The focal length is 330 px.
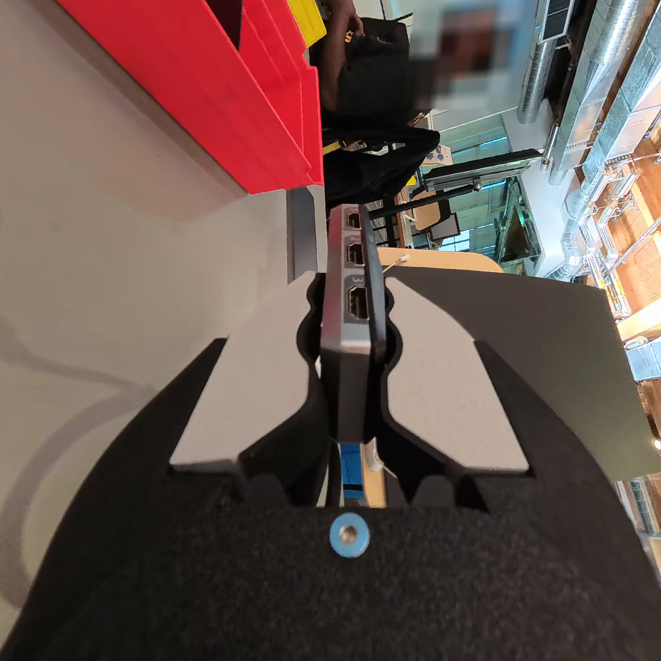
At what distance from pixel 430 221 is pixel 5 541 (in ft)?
9.395

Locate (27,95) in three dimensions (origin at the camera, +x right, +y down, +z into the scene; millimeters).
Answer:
(-189, -150, 211)

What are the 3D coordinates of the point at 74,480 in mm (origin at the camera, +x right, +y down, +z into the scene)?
(-149, 87, 213)

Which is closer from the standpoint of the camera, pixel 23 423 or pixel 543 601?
pixel 543 601

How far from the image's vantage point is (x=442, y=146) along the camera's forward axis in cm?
326.4

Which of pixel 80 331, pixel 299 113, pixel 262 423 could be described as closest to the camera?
pixel 262 423

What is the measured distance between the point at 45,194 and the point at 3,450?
15.0 centimetres

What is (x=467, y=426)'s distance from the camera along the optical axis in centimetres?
6.9

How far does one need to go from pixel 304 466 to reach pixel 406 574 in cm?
3.6

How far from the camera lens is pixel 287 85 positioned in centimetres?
46.7

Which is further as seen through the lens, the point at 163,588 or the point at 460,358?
the point at 460,358

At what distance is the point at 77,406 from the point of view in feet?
0.717

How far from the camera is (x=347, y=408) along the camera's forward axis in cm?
9.3

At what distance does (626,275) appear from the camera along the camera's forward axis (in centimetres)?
431.5

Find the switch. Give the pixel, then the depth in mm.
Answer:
[349, 344], 84 mm

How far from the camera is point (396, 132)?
1.174 m

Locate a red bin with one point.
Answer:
[165, 44]

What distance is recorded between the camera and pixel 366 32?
1.960m

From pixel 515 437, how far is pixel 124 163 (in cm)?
32.8
